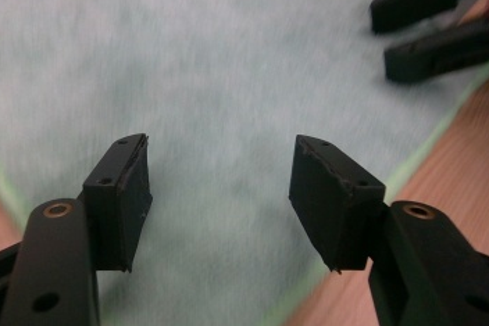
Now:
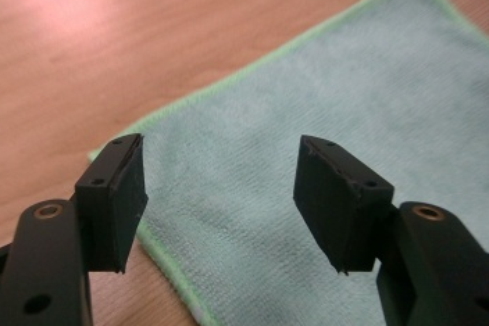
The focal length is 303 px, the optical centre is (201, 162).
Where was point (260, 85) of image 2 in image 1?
out of view
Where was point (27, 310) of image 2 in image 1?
on the gripper
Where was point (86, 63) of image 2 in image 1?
out of view
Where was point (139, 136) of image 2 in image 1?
on the gripper
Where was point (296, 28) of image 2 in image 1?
out of view
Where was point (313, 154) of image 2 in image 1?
on the gripper
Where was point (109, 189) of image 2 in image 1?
on the gripper
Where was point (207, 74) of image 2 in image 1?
out of view
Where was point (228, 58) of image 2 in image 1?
out of view
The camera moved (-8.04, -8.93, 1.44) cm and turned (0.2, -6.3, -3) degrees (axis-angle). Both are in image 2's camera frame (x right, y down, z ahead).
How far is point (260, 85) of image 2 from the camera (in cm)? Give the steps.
Same point in image 1: out of view, so can't triangulate
Estimated depth: about 17.0 cm
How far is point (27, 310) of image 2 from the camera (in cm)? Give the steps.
Same point in image 1: it moves with the camera, so can't triangulate
Estimated depth: about 4.8 cm
